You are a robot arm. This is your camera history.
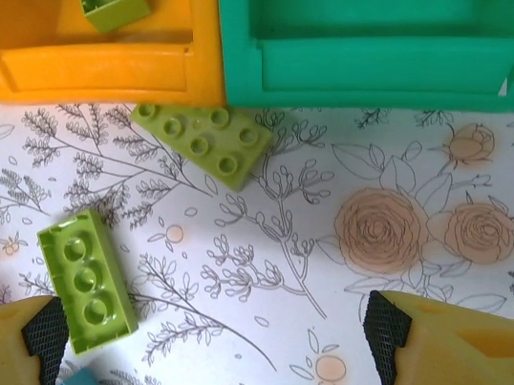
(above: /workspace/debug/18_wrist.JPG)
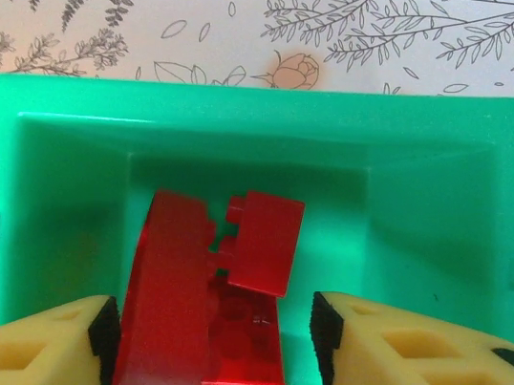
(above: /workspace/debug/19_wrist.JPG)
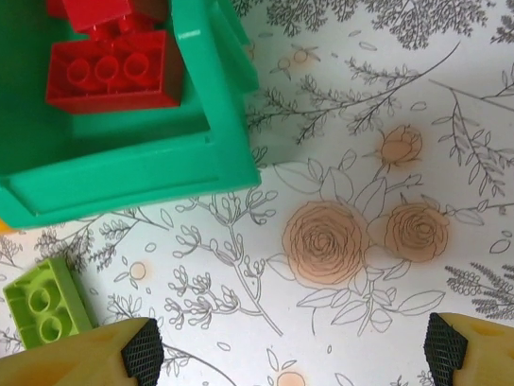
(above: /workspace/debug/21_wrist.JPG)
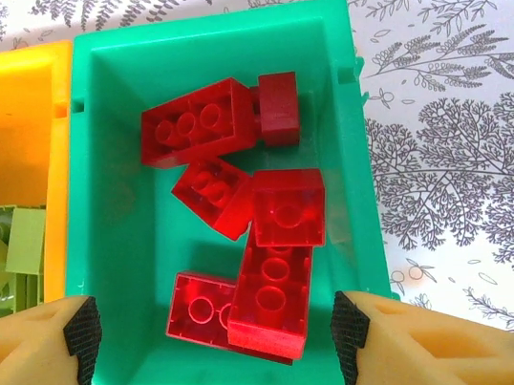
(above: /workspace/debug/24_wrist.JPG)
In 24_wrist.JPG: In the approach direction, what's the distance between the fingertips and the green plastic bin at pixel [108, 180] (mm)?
approximately 81 millimetres
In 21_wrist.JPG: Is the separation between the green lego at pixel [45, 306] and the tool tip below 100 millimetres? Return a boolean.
false
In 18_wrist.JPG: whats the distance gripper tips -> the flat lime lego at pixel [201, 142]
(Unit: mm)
approximately 92 millimetres
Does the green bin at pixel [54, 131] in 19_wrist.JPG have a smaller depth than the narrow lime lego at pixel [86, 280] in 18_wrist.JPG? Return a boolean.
true
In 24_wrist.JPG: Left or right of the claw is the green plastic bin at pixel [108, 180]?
left
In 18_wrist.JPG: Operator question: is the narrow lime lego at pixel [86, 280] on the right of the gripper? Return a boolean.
false
